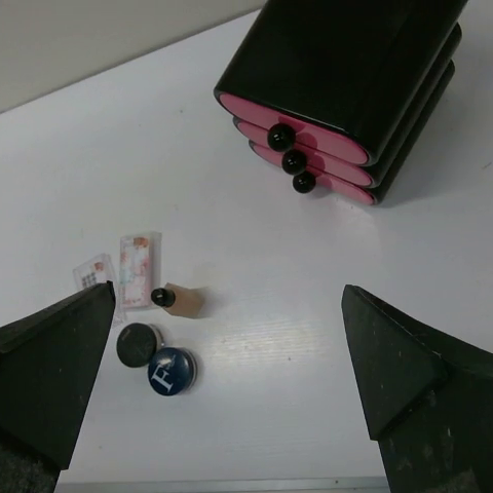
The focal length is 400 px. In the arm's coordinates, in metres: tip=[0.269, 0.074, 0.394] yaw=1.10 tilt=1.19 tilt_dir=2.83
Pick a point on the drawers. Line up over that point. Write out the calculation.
Drawers: at (328, 144)
Where the gripper would land: (355, 344)
Offset right in the image ≈ 0.006 m, after correcting for the viewing angle (in raw pixels, the point is left of the landing spot)
Offset up in the image ≈ 0.186 m
Image right, in the arm's axes = (cos(yaw), sin(yaw)) = (cos(1.10), sin(1.10)) = (0.454, 0.891)
Image up, in the arm's axes = (-sin(yaw), cos(yaw)) = (-0.891, 0.454)
Move = offset right × image right + offset up × image up = 0.006 × (0.454, 0.891) + 0.186 × (-0.891, 0.454) = (-0.163, 0.090) m
New position = tip + move = (0.269, 0.074) + (-0.163, 0.090) = (0.106, 0.164) m
Distance to move = √((-0.163)² + 0.090²) = 0.186 m
Already lined up (within 0.02 m)? 0.186 ≥ 0.02, so no
